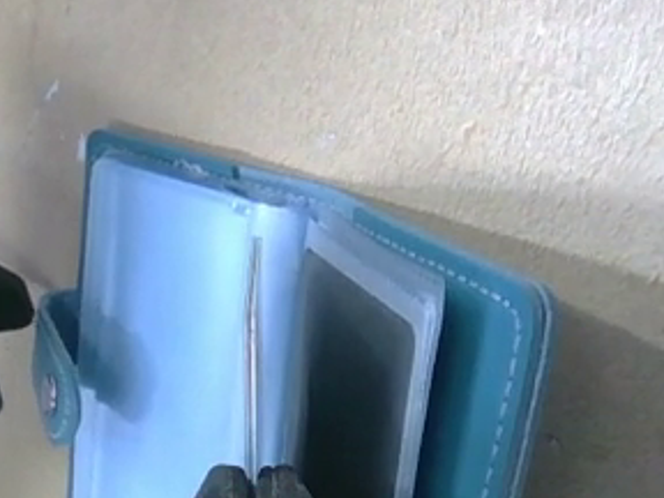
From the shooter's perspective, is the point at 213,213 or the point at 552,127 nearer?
the point at 552,127

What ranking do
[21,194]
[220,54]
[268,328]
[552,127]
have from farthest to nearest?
1. [21,194]
2. [220,54]
3. [268,328]
4. [552,127]

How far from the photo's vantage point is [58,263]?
270 mm

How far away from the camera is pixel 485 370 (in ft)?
0.44

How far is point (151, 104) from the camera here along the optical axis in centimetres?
23.5

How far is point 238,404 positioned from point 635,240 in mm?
84

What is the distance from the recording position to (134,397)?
0.23m

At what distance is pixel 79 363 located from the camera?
0.24 m

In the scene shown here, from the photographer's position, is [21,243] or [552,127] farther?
[21,243]

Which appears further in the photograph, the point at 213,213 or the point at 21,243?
the point at 21,243

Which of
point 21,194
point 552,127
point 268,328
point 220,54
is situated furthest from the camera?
point 21,194

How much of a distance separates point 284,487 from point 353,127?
80mm

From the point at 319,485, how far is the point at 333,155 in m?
0.06

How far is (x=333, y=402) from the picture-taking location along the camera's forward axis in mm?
163

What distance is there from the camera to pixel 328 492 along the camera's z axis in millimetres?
162

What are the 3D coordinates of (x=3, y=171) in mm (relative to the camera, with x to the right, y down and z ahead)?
(-97, -22, 293)

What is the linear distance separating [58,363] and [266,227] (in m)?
0.08

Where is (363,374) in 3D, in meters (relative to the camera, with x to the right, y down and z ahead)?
(0.005, 0.019, 0.154)

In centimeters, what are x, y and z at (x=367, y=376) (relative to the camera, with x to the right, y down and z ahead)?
(0.5, 2.0, 15.2)

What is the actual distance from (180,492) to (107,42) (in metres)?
0.11

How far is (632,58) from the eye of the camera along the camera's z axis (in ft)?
0.48

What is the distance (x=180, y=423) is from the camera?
0.690 feet
